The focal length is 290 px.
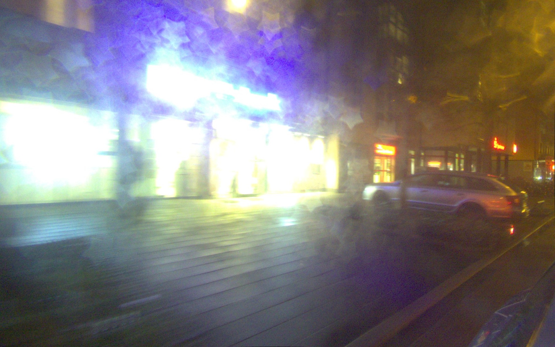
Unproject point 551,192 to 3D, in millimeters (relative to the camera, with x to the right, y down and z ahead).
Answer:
(20416, 1599, 21080)

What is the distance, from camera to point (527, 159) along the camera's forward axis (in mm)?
39716

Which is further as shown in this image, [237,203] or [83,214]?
[237,203]

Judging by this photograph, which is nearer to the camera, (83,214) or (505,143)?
(83,214)

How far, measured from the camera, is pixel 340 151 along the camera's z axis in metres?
15.1

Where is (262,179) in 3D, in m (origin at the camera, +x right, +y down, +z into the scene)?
(-0.50, 0.39, 12.88)

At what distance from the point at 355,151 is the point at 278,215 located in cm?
966

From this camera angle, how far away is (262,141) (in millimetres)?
13005

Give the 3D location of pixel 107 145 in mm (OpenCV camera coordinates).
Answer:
(-5298, -776, 9160)

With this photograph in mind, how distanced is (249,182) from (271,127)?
2.86 meters

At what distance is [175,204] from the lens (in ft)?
28.8

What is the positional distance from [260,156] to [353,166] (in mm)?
6590

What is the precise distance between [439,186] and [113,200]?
10.1 meters

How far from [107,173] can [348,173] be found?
1382cm

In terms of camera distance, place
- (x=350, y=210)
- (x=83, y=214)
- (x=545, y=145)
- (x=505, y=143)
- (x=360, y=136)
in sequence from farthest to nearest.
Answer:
(x=545, y=145) > (x=505, y=143) > (x=360, y=136) > (x=350, y=210) > (x=83, y=214)

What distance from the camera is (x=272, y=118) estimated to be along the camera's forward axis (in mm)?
10954

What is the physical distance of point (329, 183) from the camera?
50.7 feet

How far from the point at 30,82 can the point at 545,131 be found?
54273 mm

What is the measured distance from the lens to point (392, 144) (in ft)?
66.5

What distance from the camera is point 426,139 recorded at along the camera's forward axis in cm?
2277

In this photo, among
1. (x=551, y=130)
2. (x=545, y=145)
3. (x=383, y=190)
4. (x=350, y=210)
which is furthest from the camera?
(x=551, y=130)

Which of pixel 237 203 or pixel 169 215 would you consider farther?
pixel 237 203

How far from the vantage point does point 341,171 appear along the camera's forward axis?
1529 cm
